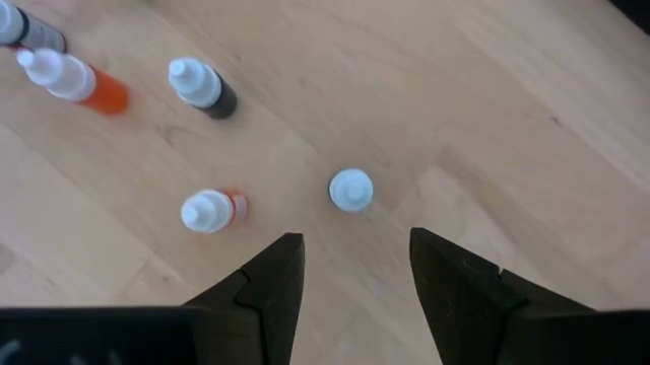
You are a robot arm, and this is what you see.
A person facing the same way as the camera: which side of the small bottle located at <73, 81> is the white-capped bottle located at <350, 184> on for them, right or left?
right
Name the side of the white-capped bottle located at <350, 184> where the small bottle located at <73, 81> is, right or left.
left
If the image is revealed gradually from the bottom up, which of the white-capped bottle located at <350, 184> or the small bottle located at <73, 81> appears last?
the small bottle
